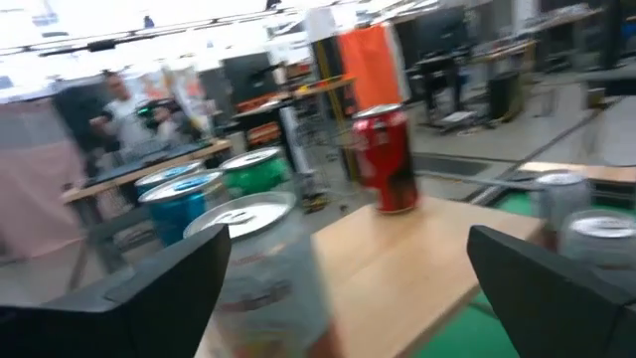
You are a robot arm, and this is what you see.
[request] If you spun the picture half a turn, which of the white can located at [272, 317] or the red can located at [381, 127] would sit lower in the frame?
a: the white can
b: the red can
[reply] b
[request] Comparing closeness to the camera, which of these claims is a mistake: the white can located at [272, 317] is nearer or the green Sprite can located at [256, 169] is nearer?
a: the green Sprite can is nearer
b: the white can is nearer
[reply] a
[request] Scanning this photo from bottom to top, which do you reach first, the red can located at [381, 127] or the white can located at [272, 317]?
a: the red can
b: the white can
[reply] b
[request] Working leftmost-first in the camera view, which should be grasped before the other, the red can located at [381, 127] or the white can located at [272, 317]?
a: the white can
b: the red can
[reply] a
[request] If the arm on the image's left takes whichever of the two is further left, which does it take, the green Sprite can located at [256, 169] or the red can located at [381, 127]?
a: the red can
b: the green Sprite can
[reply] b
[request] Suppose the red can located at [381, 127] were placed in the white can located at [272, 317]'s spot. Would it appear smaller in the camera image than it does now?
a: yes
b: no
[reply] b
